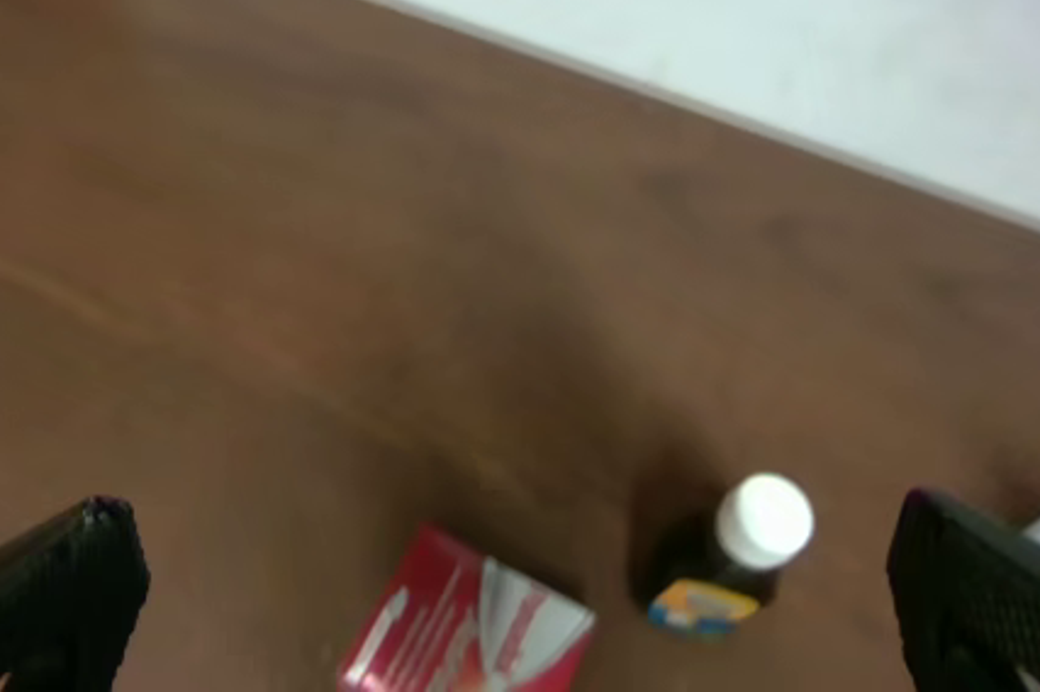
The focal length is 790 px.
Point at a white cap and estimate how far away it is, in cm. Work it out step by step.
Position in the image: (765, 522)
Endpoints: (730, 557), (798, 488)
Size in the image = √((798 − 730)² + (557 − 488)²) = 97 px
Actual size ≈ 3.7 cm
Depth = focal length × actual size / size in the image = 790 × 3.7 / 97 = 30.1 cm
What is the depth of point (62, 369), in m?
0.409
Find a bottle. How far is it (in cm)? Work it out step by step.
Position in the image: (722, 556)
Endpoints: (697, 516), (761, 605)
Size in the image = √((761 − 697)² + (605 − 516)²) = 110 px
Actual size ≈ 4.4 cm
Depth = focal length × actual size / size in the image = 790 × 4.4 / 110 = 31.6 cm
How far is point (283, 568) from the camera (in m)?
0.361
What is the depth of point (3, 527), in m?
0.356
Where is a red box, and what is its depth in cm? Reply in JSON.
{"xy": [473, 629], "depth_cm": 32.6}
